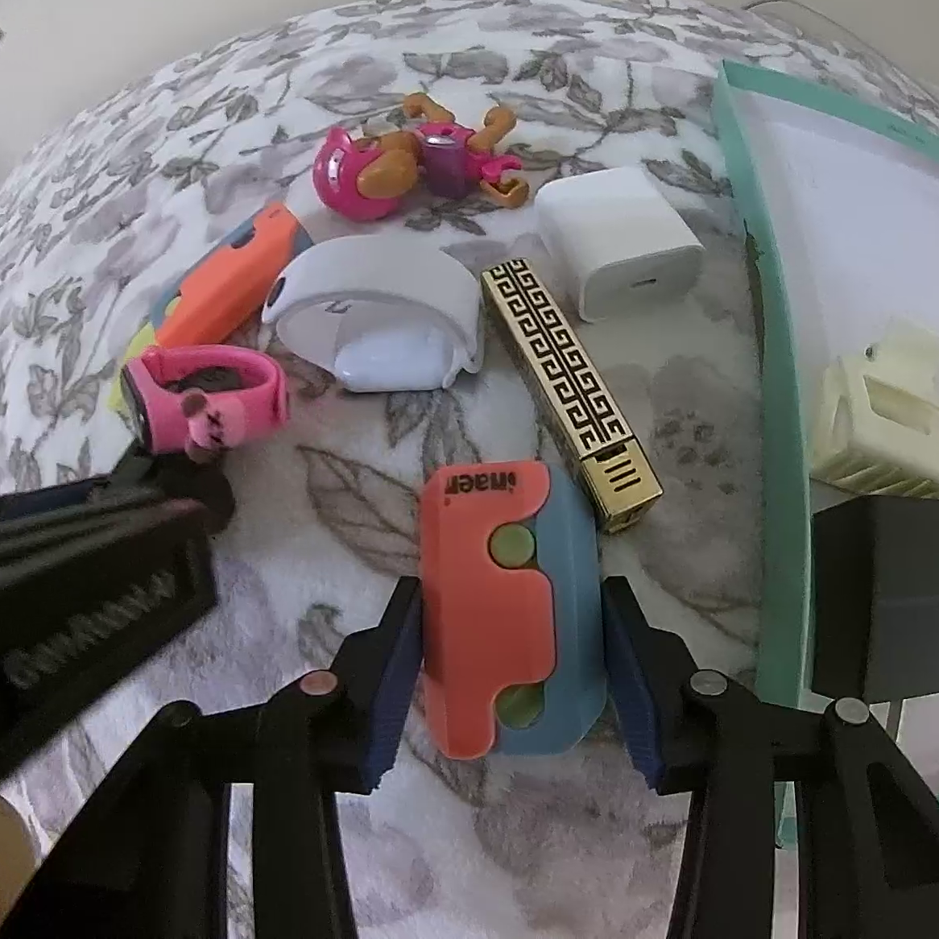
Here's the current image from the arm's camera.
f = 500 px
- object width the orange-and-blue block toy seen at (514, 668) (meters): 0.041
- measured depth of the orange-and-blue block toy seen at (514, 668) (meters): 0.102
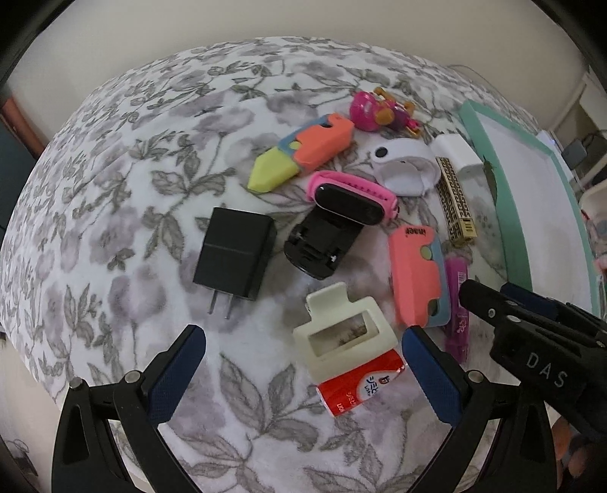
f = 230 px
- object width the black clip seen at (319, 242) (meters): 0.034
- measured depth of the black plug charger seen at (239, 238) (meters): 0.137
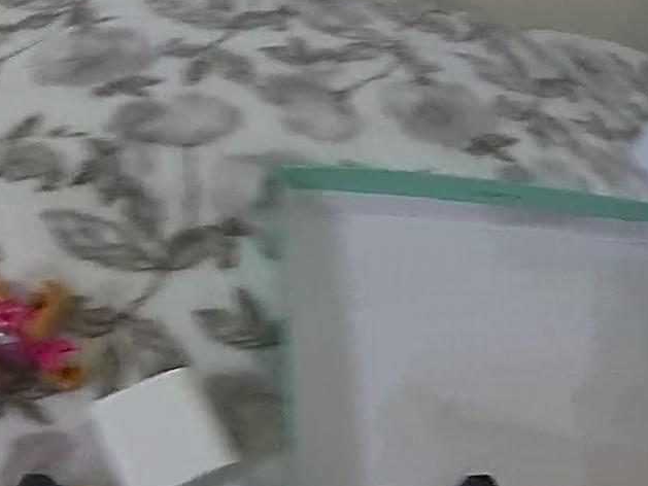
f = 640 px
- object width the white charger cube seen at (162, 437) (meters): 0.043
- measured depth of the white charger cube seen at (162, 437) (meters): 0.222
